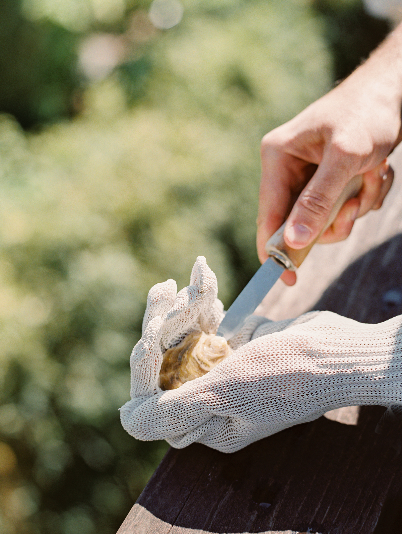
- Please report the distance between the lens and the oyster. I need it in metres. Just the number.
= 0.363
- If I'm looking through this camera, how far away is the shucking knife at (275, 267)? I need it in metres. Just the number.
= 0.417
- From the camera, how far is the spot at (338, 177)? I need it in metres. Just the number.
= 0.436
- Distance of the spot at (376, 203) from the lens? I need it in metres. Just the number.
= 0.489
